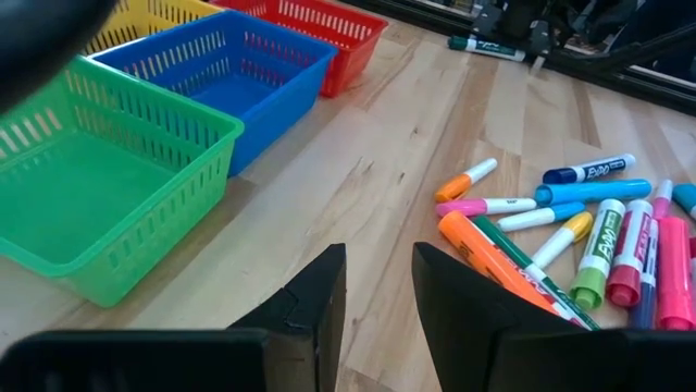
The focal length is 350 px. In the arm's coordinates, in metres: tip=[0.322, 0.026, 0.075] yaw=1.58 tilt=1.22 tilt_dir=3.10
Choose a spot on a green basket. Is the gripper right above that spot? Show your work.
Green basket: pixel (99, 185)
Where the gripper would land: (345, 377)
Offset right in the image ≈ -0.156 m
Offset up in the image ≈ 0.097 m
Image right, in the arm's axes = (cos(yaw), sin(yaw)) = (cos(1.58), sin(1.58)) = (-0.009, 1.000)
Image up, in the arm's axes = (-sin(yaw), cos(yaw)) = (-1.000, -0.009)
Move = offset right · image right + offset up · image up = -0.156 · (-0.009, 1.000) + 0.097 · (-1.000, -0.009) = (-0.096, -0.157) m
Goal = tip + move = (0.322, 0.026) + (-0.096, -0.157) = (0.226, -0.131) m
Length of the move = √((-0.096)² + (-0.157)²) = 0.184 m
Lined up (within 0.02 m)? 0.184 ≥ 0.02, so no
